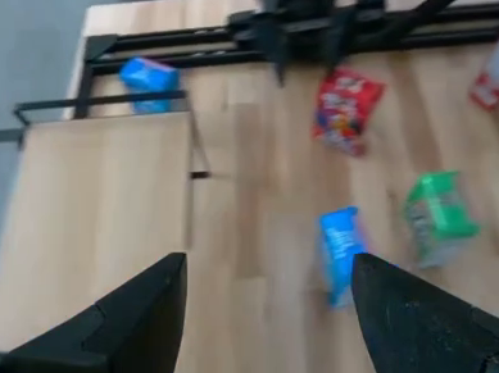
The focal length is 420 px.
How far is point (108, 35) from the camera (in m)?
0.74
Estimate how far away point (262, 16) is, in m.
0.49
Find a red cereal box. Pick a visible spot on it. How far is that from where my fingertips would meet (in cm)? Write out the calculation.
Where the fingertips would meet: at (275, 273), depth ~ 11.0 cm
Red cereal box: at (350, 94), depth ~ 51.3 cm
Ahead = object depth - fingertip depth = 51.3 - 11.0 = 40.3 cm
Right of the fingertips ~ 13.0 cm
Down from the fingertips ~ -15.1 cm
Total distance = sqrt(ahead**2 + right**2 + down**2) = sqrt(40.3**2 + 13.0**2 + (-15.1)**2) = 45.0 cm
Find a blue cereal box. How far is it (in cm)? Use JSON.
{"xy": [341, 231], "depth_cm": 42.4}
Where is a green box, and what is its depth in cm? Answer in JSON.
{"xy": [444, 227], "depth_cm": 42.1}
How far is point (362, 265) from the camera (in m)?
0.10
